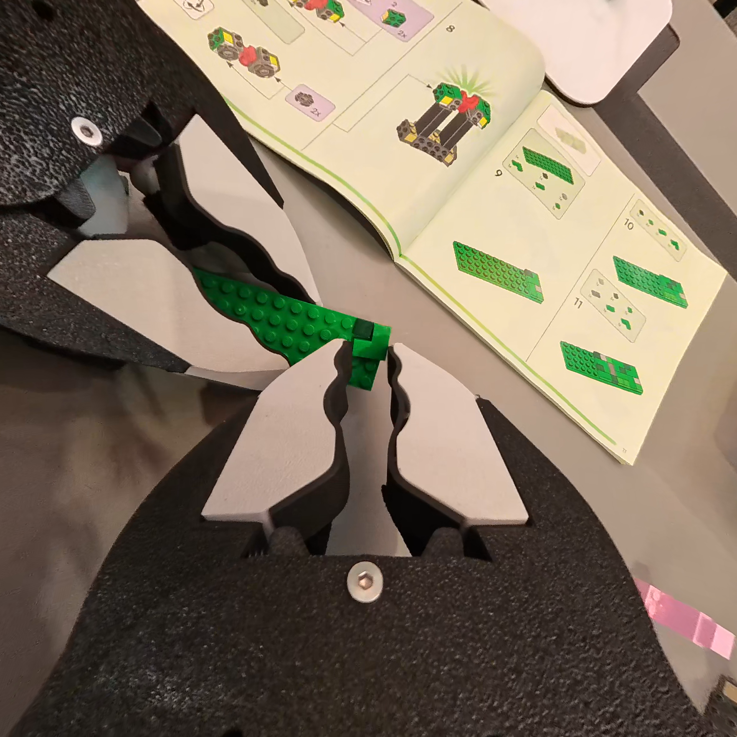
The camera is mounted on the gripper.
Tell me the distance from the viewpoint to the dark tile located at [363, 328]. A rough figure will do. It's roughly 143mm from the lens.
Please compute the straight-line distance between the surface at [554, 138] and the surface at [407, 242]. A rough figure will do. Straight line: 142mm.
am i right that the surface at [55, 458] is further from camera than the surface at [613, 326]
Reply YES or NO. NO
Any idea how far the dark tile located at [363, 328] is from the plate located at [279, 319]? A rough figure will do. Estimated: 39mm.
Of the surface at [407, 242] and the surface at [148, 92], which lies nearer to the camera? Should be the surface at [148, 92].
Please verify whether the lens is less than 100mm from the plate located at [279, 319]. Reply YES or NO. NO
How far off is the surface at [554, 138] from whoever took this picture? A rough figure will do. 216mm, roughly.
